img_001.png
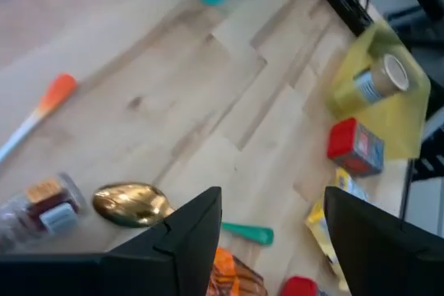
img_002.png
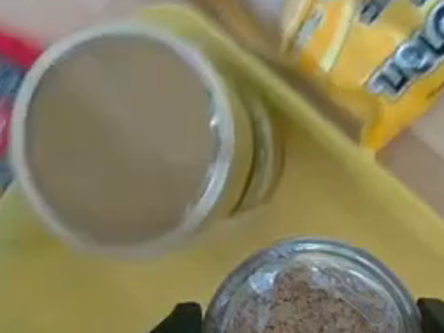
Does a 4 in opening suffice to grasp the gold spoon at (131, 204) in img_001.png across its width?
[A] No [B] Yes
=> B
